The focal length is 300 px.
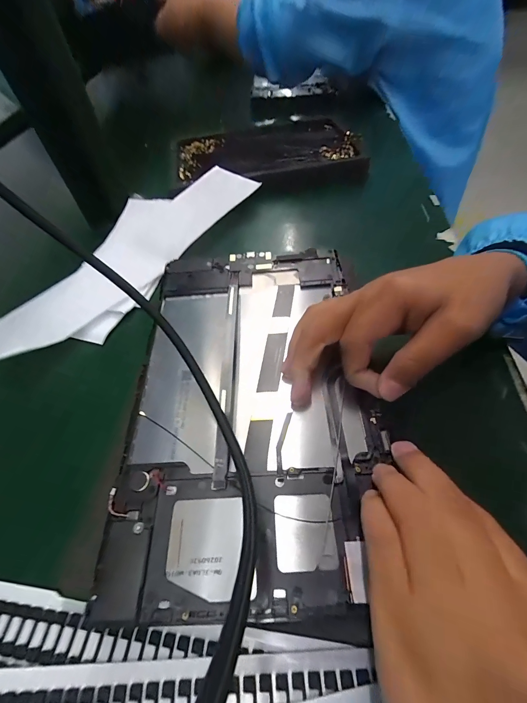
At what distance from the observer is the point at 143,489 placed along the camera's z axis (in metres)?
0.16

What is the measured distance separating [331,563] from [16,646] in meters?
0.16

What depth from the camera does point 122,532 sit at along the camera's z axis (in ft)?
0.49

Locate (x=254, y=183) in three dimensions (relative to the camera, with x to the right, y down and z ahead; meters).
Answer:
(-0.010, -0.194, 0.351)

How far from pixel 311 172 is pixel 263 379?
0.29 meters

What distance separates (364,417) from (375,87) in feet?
2.03

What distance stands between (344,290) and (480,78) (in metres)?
0.67

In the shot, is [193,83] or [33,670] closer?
[33,670]

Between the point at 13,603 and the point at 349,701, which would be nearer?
the point at 349,701

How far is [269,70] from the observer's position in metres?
0.52

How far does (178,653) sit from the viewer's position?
140 millimetres

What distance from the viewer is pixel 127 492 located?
0.16 meters

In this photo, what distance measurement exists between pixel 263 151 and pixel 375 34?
0.27m

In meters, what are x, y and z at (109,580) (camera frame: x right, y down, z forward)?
(-0.070, 0.105, 0.138)

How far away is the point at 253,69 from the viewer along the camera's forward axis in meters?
0.52

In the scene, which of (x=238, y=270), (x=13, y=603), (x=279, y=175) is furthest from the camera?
(x=279, y=175)

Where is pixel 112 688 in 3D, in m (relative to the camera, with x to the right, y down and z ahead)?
(-0.065, 0.146, 0.132)

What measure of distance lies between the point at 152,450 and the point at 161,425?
0.050 ft

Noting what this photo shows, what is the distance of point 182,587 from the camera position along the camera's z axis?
13.7cm

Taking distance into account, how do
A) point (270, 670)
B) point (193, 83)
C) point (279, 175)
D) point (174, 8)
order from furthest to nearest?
point (193, 83)
point (174, 8)
point (279, 175)
point (270, 670)

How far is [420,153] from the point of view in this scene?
686 millimetres

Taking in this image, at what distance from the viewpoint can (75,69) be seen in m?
0.26

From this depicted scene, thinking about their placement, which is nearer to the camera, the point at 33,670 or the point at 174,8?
the point at 33,670
